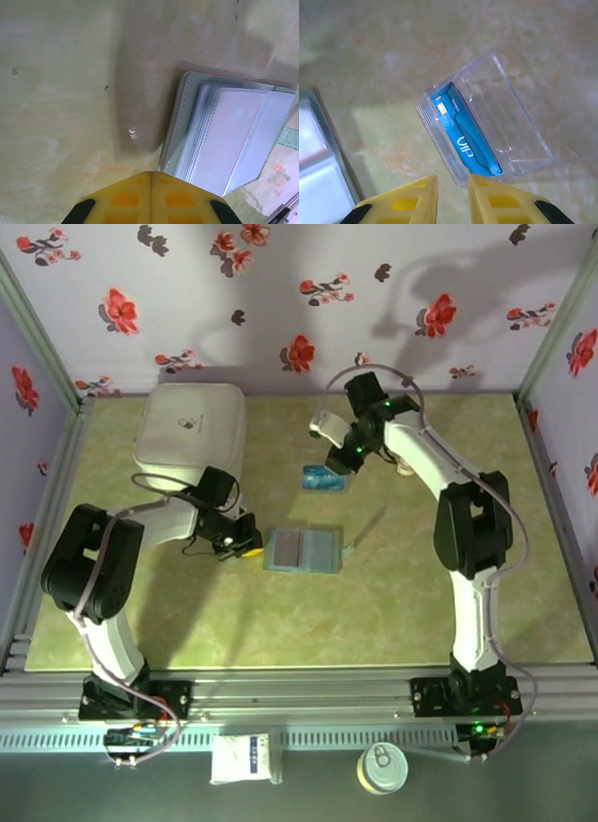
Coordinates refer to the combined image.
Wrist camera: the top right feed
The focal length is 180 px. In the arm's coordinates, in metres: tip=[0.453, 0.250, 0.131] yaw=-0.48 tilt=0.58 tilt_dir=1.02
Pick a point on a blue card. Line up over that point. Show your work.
Blue card: at (462, 135)
Where the gripper would land: (448, 160)
Gap right in the picture ~ 0.013 m
Gap up in the picture ~ 0.026 m
Picture right, in the arm's axes = (cos(yaw), sin(yaw)) = (cos(-0.48), sin(-0.48)) = (0.887, -0.462)
Picture up, in the arm's axes = (-sin(yaw), cos(yaw)) = (0.462, 0.887)
Move = gap right * picture right + gap up * picture up = 0.013 * (0.887, -0.462) + 0.026 * (0.462, 0.887) = (0.024, 0.017) m
Target = tip + move = (0.453, 0.250) + (0.024, 0.017) = (0.477, 0.267) m
Distance to move = sqrt(0.024**2 + 0.017**2) = 0.029 m
Lined up to begin with (within 0.02 m)? 0.029 >= 0.02, so no
